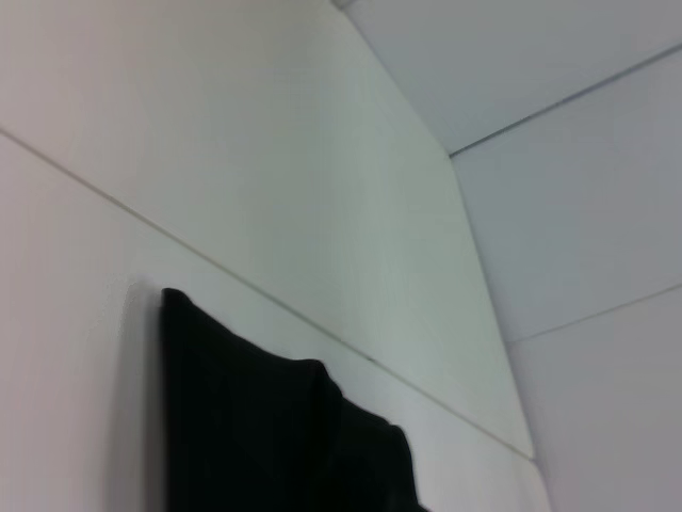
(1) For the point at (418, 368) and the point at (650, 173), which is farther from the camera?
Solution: The point at (650, 173).
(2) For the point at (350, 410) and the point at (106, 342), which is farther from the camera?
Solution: The point at (350, 410).
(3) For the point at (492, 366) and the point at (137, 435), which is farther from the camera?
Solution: The point at (492, 366).
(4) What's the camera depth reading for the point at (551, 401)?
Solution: 94.9 cm.
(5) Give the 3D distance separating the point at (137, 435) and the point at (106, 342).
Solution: 4.7 cm.
